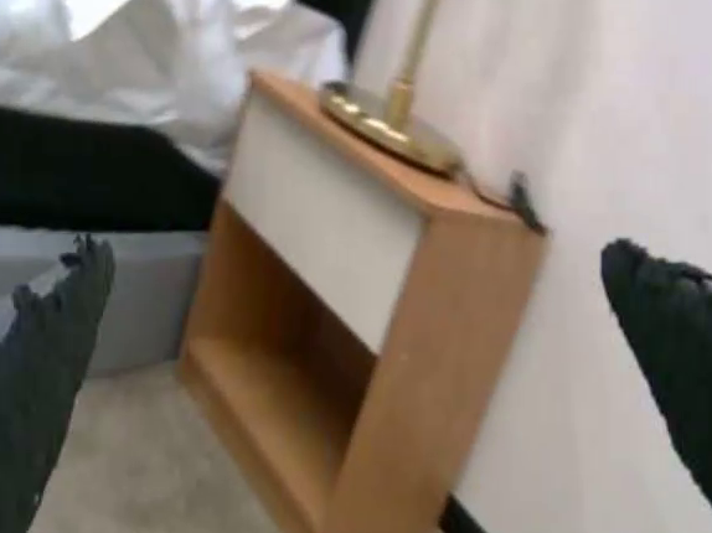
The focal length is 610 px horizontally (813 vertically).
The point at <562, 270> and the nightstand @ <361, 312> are 36.4 cm apart.
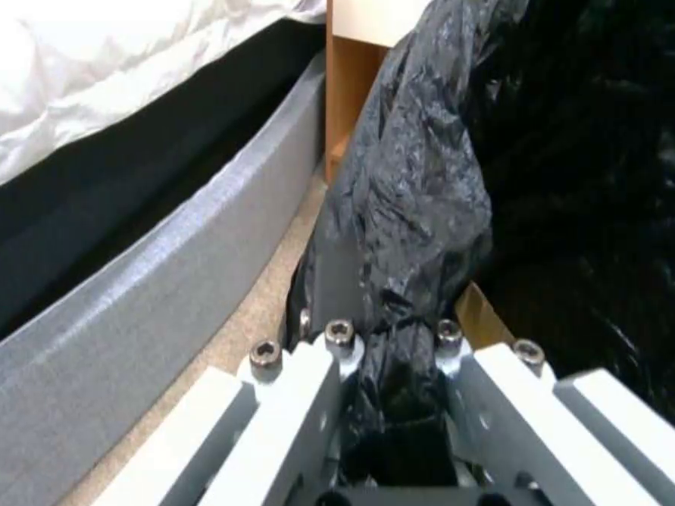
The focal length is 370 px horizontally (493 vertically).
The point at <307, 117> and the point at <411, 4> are 25.8 cm apart.
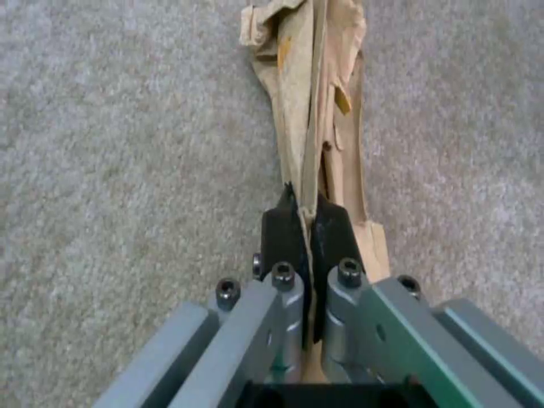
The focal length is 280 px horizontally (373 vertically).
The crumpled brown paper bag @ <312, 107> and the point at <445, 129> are 11.2 cm apart.
